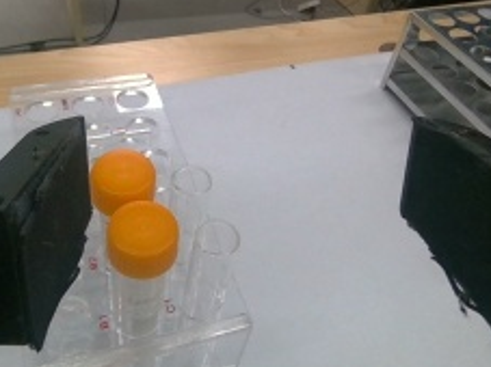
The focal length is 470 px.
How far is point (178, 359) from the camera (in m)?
0.173
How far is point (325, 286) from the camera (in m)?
0.263
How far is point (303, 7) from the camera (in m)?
2.005
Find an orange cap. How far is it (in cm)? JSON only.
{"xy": [143, 232], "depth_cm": 13.4}
